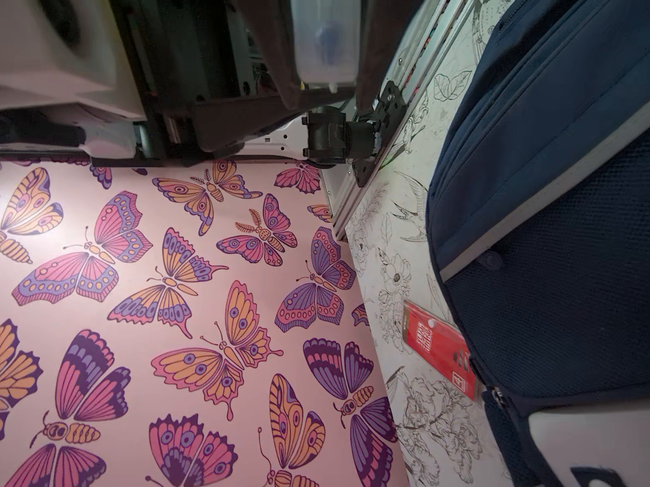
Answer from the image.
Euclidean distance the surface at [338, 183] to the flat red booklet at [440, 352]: 0.48 m.
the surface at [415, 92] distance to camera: 0.43 m.
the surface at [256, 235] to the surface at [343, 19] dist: 0.70 m.
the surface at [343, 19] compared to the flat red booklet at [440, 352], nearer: The surface at [343, 19].
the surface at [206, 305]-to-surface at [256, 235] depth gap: 0.11 m.
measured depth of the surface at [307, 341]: 0.65 m.
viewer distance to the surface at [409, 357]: 0.50 m.
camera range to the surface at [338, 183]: 0.75 m.
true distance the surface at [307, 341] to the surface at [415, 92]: 0.53 m.
